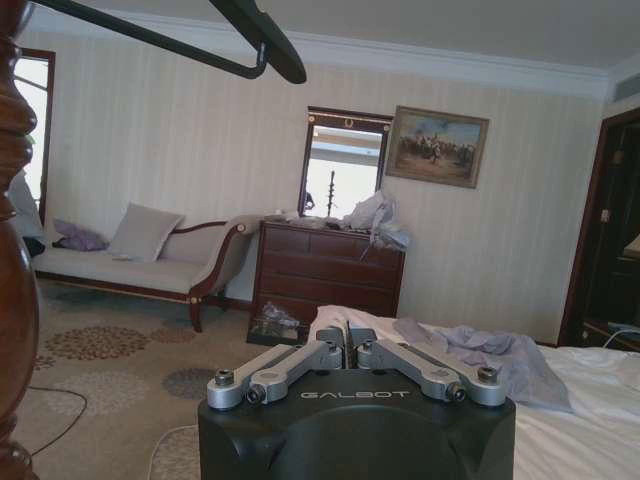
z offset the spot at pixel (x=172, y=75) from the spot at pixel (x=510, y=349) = 7.4 feet
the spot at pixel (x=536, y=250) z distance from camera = 11.4 feet
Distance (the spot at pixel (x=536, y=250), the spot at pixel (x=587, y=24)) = 5.8 feet
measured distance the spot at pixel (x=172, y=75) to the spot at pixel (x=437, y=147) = 7.9 feet
